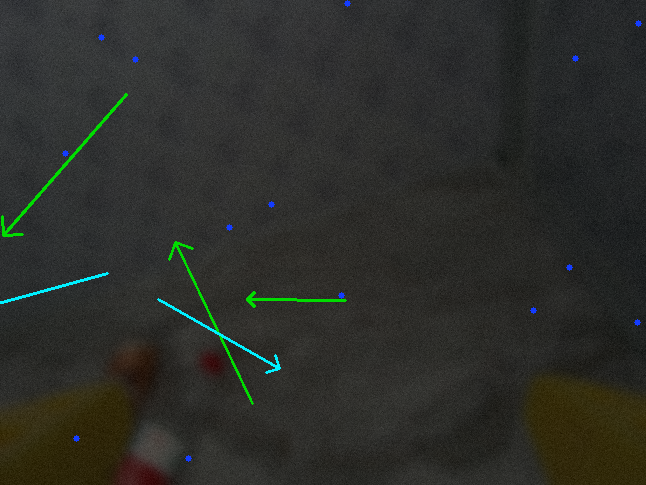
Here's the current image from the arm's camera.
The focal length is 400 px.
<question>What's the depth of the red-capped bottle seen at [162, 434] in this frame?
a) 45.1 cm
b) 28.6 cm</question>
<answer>a)</answer>
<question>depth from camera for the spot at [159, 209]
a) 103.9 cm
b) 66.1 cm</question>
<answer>b)</answer>
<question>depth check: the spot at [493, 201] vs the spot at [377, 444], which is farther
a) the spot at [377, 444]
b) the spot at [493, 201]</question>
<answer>b)</answer>
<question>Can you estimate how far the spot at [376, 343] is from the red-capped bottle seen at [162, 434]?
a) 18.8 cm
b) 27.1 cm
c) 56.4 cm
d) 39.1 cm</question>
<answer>b)</answer>
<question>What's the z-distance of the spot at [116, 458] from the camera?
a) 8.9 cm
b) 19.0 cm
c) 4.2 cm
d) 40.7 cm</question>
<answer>a)</answer>
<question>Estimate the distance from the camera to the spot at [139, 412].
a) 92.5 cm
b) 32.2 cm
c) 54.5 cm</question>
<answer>c)</answer>
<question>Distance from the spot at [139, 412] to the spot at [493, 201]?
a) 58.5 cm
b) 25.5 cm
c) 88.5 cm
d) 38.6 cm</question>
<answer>a)</answer>
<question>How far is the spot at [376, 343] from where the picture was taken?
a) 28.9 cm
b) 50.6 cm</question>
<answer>b)</answer>
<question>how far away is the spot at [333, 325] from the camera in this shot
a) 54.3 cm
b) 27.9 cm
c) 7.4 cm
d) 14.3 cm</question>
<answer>a)</answer>
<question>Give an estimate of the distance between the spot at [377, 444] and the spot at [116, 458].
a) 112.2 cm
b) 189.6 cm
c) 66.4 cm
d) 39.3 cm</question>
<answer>d)</answer>
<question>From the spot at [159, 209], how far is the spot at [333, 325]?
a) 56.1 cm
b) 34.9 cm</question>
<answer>b)</answer>
